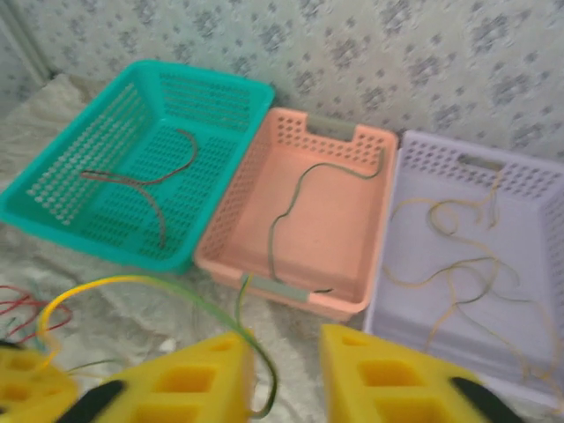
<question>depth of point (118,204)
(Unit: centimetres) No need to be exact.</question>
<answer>It's 54 centimetres away.</answer>
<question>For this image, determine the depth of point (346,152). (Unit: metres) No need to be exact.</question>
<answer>Its depth is about 0.57 metres.</answer>
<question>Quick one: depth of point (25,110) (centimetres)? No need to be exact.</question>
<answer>Roughly 67 centimetres.</answer>
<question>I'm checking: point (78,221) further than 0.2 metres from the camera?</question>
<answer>Yep</answer>
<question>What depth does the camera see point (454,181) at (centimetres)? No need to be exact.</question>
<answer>I'd estimate 57 centimetres.</answer>
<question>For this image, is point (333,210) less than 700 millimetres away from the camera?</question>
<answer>Yep</answer>
